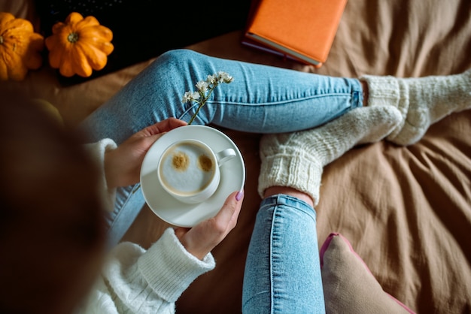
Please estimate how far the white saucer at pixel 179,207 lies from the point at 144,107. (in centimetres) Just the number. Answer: 18.0
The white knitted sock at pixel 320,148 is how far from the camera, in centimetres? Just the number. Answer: 84.0
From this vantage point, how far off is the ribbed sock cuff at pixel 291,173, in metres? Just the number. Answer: 0.805
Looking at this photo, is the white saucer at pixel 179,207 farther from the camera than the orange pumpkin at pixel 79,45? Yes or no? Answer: no
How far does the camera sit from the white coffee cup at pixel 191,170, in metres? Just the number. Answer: 0.639
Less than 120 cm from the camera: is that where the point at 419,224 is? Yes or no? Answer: yes
